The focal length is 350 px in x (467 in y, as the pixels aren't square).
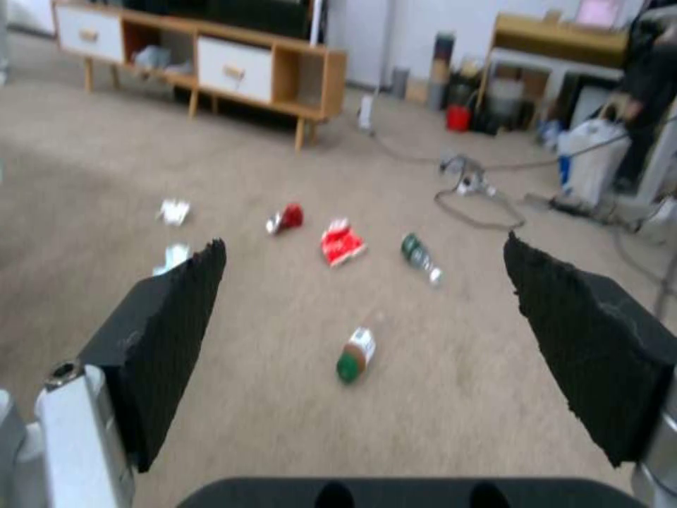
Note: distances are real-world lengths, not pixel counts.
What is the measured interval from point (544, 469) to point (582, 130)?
5.850ft

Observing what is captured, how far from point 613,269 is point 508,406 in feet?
2.990

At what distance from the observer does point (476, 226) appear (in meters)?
1.381

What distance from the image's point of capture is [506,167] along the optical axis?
89.47 inches

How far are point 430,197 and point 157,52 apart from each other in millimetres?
1707

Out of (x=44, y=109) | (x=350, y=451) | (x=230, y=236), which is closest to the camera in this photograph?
(x=350, y=451)

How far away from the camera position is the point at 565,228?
4.990 ft

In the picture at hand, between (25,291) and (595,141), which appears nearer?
(25,291)

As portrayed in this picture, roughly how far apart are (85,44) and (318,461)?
2423 mm

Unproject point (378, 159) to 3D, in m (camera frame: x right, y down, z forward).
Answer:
(0.221, -0.408, 1.955)

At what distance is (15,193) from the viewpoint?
102.4 centimetres

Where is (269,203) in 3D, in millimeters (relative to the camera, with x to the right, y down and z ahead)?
(-254, -139, 1249)

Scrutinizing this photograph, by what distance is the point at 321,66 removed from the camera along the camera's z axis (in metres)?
1.900

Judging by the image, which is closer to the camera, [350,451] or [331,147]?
[350,451]

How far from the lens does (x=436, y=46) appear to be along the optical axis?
376.4cm

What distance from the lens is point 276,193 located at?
1.327m

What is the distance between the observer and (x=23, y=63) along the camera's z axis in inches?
96.72

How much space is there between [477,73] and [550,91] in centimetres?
97.9

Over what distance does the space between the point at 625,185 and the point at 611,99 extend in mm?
729

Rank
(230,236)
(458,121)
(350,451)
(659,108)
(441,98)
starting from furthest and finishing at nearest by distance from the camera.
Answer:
(441,98) → (458,121) → (659,108) → (230,236) → (350,451)

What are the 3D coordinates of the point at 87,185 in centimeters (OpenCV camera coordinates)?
(-84.3, -17.2, 113.6)

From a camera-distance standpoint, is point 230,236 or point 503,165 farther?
point 503,165

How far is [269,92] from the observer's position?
5.916ft
